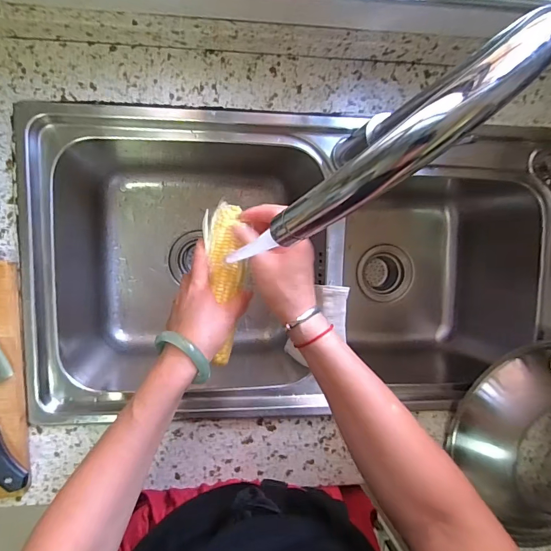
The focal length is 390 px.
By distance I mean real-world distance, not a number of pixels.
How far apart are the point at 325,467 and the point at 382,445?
0.810 ft

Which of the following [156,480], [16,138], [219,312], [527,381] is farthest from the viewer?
[527,381]

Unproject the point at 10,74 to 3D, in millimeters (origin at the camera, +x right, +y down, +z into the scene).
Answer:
(-313, -237, 443)

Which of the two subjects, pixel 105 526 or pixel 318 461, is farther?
pixel 318 461

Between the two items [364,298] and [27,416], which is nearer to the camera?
[27,416]

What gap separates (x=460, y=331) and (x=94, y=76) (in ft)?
2.344

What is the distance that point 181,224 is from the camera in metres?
0.688

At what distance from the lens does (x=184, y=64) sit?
18.79 inches

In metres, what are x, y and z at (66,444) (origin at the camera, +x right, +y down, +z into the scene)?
(-0.273, 0.221, 0.489)

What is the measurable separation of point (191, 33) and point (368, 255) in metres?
0.477

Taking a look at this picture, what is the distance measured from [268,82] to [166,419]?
0.414 m

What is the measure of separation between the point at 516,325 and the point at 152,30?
65.9 centimetres

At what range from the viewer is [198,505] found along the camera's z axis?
0.420 metres

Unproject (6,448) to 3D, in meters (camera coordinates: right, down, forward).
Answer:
(-0.324, 0.208, 0.447)

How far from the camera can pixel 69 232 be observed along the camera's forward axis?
0.536 metres

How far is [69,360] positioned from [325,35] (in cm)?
51.5

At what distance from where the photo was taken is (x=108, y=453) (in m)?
0.325

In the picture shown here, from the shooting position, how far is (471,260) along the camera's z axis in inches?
28.50

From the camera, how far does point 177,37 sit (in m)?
0.447

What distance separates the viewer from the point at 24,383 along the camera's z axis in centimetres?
46.3

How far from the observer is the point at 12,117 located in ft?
1.458

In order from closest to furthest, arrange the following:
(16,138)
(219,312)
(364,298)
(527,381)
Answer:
1. (219,312)
2. (16,138)
3. (527,381)
4. (364,298)

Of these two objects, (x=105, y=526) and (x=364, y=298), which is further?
(x=364, y=298)
